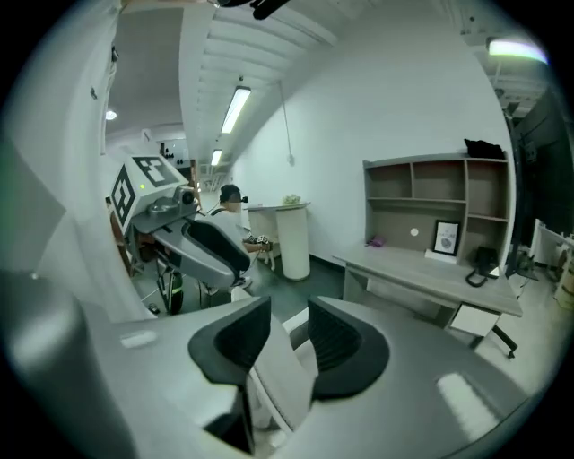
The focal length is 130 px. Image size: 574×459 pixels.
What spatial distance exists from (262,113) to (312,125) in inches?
55.04

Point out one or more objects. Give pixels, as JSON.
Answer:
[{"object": "backrest", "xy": [280, 373]}]

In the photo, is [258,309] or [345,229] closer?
[258,309]

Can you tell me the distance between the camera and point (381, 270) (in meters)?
0.593

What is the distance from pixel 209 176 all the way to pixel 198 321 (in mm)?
5768

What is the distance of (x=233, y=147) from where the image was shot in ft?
11.832

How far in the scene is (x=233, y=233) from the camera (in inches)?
7.70

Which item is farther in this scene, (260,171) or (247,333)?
(260,171)

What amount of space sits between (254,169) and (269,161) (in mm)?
701

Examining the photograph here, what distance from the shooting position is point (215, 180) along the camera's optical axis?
4731 millimetres

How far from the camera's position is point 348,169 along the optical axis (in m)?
1.057

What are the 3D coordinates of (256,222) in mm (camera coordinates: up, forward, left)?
(88, 1803, 417)

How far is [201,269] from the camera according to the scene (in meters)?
0.118

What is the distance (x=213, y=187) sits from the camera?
4753mm

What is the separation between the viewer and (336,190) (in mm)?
1207

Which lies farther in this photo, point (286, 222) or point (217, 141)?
point (217, 141)

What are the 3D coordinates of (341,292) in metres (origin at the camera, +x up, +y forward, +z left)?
(-0.561, 1.090, -0.479)

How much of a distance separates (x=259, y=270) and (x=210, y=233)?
5.065ft
